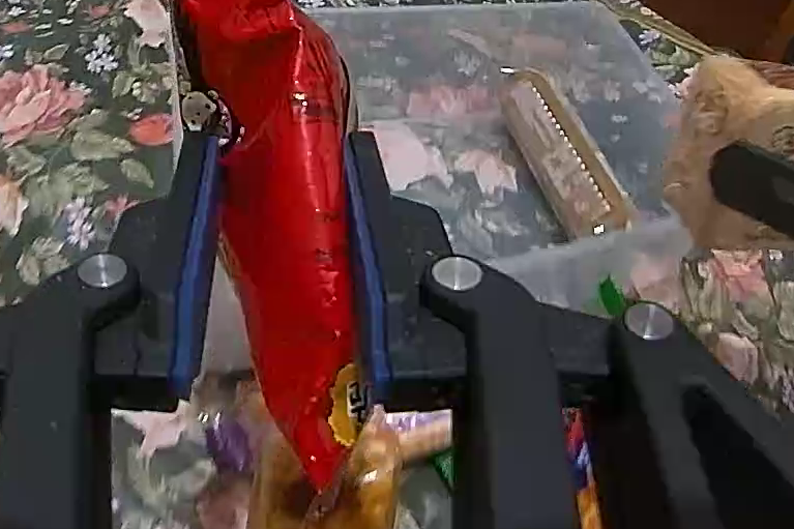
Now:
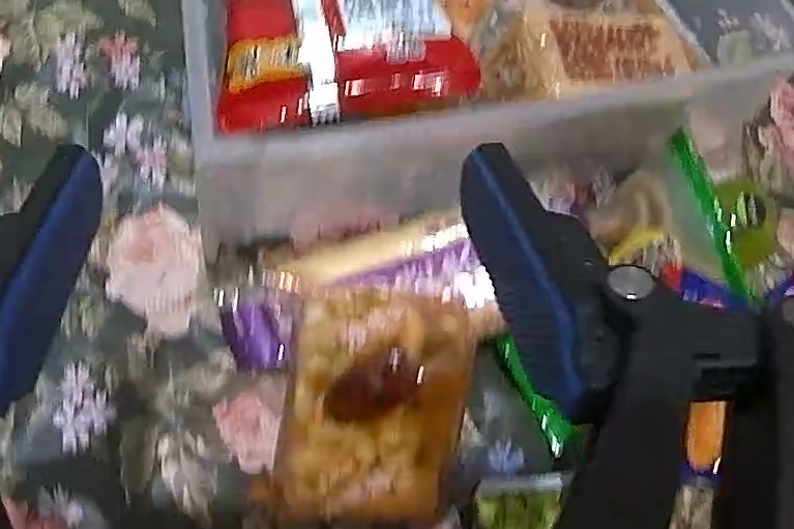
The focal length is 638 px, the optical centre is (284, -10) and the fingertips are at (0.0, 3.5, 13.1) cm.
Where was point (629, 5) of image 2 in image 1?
[576, 160]
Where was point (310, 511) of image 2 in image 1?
out of view
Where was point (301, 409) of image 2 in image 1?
[264, 507]
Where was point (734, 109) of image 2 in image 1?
[674, 249]
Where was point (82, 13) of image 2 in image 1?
[90, 177]
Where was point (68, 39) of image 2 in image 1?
[78, 200]
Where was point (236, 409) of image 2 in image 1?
[215, 506]
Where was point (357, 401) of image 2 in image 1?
[307, 501]
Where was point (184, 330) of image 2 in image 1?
[175, 443]
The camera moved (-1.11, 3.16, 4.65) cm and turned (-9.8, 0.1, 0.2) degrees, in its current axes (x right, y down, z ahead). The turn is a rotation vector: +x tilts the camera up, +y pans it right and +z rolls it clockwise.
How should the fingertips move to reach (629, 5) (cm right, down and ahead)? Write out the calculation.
Same point in image 1: (576, 160)
Lens distortion: too large to triangulate
Depth ≈ 26.6 cm
Right of the camera ≈ 16.1 cm
Down from the camera ≈ 0.7 cm
From the fingertips = (right, down, depth) - fingertips = (16.1, 0.7, 26.6) - (0.0, 3.5, 13.1) = (16.1, -2.8, 13.5) cm
Is that point where the fingertips would close? no
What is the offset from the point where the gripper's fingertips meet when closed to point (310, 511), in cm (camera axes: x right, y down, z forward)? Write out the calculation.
Same point in image 1: out of view, so can't triangulate
Depth ≈ 13.3 cm
Right of the camera ≈ 0.7 cm
Down from the camera ≈ 14.5 cm
From the fingertips = (right, down, depth) - fingertips = (0.7, 14.5, 13.3) - (0.0, 3.5, 13.1) = (0.7, 11.0, 0.2) cm
Is that point where the fingertips would close? no
